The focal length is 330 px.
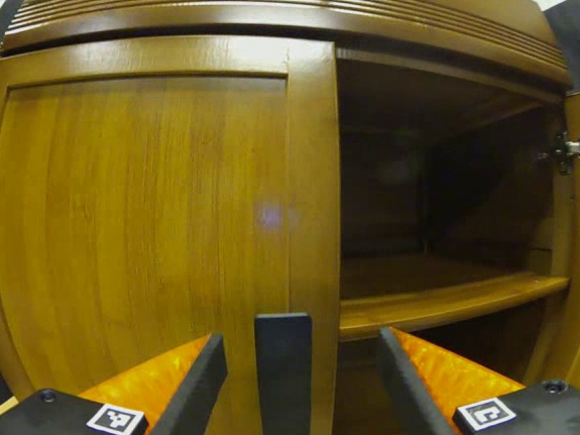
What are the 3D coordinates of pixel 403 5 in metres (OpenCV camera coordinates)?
(0.097, -0.199, 0.203)

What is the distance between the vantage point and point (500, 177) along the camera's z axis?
1.209 ft

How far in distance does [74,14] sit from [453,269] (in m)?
0.523

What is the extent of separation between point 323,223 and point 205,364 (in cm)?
11.9

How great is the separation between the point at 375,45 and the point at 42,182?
10.38 inches

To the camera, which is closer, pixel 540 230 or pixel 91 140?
pixel 91 140

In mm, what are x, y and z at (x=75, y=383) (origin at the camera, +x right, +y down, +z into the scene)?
(-164, 150, 176)

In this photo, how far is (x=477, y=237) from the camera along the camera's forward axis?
0.426m

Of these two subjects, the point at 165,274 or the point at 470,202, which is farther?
the point at 470,202

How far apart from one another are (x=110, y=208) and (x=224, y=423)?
0.196 m

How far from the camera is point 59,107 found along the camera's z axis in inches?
6.49

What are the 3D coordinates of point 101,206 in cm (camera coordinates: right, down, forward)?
(-11.7, -0.6, 17.7)

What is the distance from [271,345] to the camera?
0.546 ft

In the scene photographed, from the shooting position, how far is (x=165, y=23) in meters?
0.176

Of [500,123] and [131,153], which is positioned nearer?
[131,153]

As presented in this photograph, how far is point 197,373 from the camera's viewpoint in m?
0.111

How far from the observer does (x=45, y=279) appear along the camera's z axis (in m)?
0.170

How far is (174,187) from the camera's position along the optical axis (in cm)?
18.4

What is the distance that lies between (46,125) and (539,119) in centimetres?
47.5

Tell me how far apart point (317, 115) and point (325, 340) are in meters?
0.169

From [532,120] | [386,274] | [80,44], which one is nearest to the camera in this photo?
[80,44]

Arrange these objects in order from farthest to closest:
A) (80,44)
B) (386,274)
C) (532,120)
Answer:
(386,274) > (532,120) > (80,44)

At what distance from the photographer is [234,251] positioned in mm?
193
